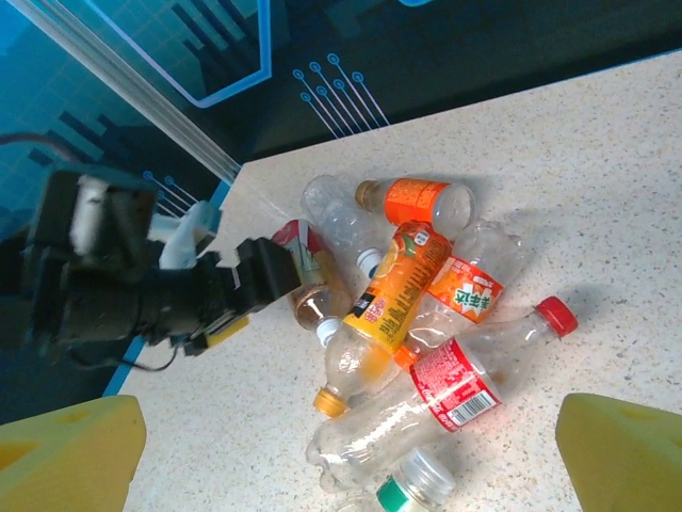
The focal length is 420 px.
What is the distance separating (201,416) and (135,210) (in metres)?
0.360

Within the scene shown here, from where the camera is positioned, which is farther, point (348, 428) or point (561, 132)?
point (561, 132)

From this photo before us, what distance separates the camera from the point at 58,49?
70.7 centimetres

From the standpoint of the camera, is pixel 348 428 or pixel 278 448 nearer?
pixel 348 428

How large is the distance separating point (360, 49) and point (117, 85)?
487 mm

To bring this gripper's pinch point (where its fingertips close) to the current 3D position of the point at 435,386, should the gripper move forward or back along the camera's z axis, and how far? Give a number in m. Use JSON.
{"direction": "forward", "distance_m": 0.220}

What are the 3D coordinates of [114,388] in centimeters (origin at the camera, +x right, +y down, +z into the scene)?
(-40.0, 22.5, 72.5)

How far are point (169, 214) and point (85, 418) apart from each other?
84.0 centimetres

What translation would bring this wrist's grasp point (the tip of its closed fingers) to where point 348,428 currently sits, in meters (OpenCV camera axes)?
(0.004, 0.107, 0.257)

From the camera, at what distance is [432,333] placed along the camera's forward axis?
364 millimetres

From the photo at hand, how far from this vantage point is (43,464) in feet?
0.211

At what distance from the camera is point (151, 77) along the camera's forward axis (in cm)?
77.1

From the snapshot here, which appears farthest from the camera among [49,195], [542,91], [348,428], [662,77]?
[542,91]

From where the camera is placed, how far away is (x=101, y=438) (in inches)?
3.10

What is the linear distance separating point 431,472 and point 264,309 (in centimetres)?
34.5

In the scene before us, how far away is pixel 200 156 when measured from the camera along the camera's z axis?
88.8 centimetres

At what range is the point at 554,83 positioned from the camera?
0.489 meters

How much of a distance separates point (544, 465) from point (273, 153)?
2.373 feet

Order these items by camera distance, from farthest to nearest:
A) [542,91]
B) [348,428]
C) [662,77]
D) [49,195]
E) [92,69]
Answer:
[92,69]
[542,91]
[662,77]
[348,428]
[49,195]

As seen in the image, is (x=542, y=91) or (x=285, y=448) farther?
(x=542, y=91)

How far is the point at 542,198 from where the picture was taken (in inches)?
16.38

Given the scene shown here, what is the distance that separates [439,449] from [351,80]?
1.669 feet

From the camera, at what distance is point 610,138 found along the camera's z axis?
408mm

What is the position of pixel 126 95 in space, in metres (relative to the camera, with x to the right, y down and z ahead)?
(-0.408, -0.311, 0.779)

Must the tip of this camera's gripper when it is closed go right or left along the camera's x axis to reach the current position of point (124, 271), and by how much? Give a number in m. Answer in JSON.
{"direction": "left", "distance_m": 0.153}

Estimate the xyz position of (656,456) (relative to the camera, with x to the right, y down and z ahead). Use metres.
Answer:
(0.049, 0.031, 0.065)

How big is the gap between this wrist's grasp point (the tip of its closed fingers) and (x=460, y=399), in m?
0.240
